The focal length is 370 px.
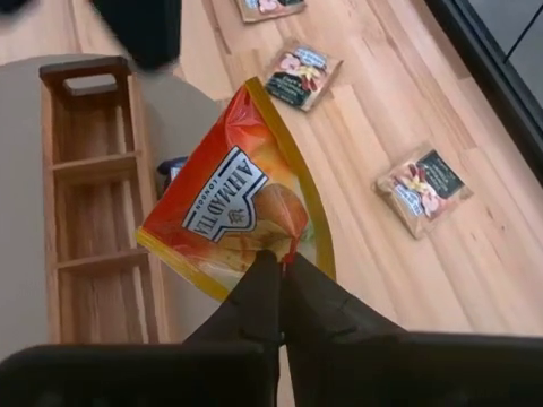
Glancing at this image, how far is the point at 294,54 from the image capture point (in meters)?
0.38

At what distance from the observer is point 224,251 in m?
0.11

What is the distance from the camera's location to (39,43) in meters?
0.36

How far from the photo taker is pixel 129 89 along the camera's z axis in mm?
293

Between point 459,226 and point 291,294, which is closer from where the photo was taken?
point 291,294

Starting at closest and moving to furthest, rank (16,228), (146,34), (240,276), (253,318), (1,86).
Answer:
(253,318), (146,34), (240,276), (16,228), (1,86)

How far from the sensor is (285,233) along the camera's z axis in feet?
0.34

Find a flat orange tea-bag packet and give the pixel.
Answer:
(229, 209)

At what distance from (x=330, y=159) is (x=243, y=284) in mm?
284

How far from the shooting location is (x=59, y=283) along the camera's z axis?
9.45 inches

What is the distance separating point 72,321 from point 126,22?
22.9 cm

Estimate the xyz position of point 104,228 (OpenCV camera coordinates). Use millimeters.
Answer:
(-139, 21, 294)

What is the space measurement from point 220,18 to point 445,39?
250mm

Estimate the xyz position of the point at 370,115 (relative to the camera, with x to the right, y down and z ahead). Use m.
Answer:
(0.098, -0.087, 0.375)

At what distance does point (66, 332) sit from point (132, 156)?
0.13 metres

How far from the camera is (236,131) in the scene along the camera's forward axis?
0.10 meters

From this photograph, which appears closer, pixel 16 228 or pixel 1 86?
pixel 16 228

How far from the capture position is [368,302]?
30.9cm
